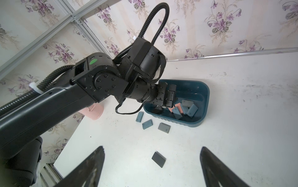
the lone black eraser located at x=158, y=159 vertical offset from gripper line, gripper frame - down 265mm
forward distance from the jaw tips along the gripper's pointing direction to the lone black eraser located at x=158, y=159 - 167mm
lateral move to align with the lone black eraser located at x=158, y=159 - right 29mm
